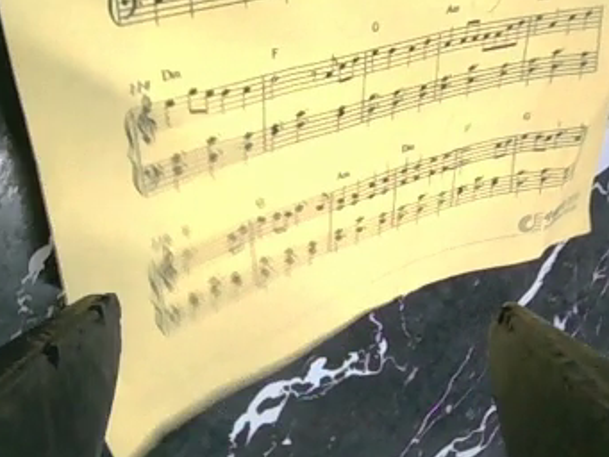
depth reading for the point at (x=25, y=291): 7.8 inches
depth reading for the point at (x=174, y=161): 7.9 inches
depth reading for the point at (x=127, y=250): 8.1 inches
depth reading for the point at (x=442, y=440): 13.3 inches
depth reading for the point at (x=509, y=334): 5.2 inches
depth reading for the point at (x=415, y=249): 10.5 inches
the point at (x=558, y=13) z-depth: 9.8 inches
